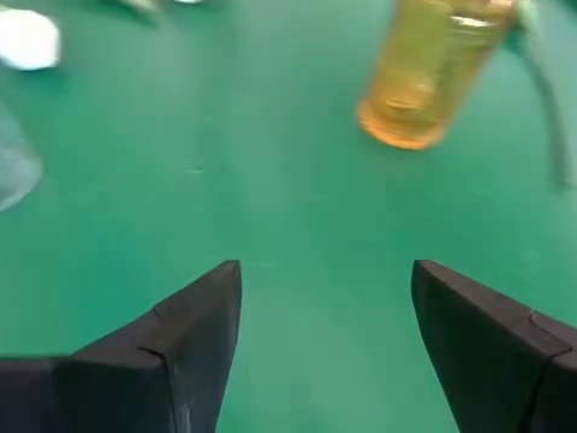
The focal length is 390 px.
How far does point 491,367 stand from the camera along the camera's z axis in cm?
7.3

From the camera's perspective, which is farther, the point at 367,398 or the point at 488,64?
the point at 488,64

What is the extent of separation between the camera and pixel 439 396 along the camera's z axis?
18.7 cm

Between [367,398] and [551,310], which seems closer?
[367,398]

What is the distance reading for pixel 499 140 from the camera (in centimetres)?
28.8

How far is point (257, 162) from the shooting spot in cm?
25.1

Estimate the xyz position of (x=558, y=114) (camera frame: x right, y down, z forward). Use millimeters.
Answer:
(217, -82, 313)

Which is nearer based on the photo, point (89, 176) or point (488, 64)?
point (89, 176)

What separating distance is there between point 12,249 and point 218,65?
18.5cm

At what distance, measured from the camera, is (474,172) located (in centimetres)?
26.8

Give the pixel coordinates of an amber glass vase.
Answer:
(433, 72)

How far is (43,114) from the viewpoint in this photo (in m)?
0.253

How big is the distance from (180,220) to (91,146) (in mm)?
79

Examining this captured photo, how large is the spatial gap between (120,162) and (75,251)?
0.062 m

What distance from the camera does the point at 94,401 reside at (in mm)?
39

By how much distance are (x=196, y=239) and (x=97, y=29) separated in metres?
0.205

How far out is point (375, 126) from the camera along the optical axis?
26.9cm

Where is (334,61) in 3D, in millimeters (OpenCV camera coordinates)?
(37, -124, 315)
